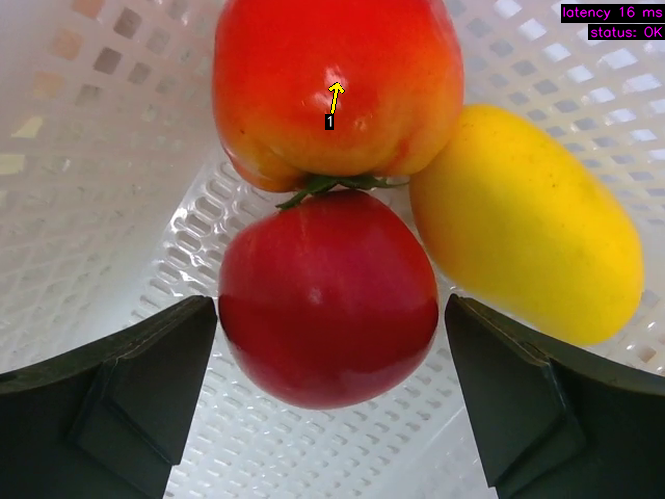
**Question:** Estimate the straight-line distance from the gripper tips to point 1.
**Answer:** approx. 7.7 cm

